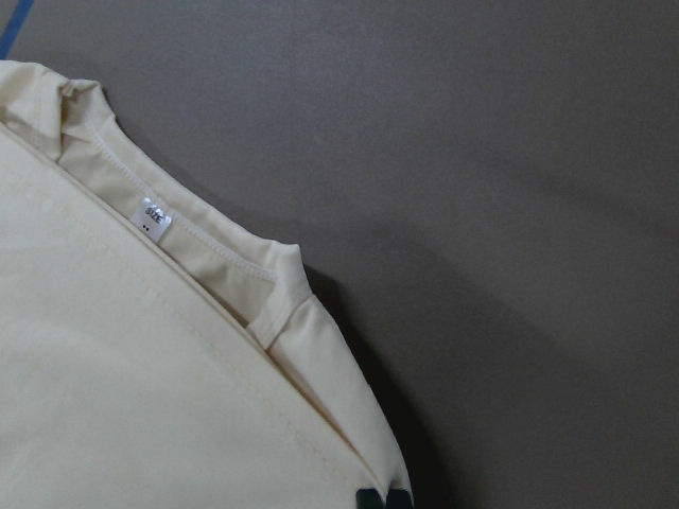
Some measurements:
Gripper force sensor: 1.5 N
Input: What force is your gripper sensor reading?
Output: 1.5 N
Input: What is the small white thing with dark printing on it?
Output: It is a label sewn into the cloth item.
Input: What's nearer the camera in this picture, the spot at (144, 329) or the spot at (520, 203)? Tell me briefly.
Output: Going with the spot at (520, 203).
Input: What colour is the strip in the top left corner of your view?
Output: The strip in the top left corner is blue.
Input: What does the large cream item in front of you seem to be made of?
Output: Woven or knitted fabric
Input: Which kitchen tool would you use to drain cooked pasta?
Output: A colander
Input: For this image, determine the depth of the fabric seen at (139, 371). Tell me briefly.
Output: Close to 212 millimetres.
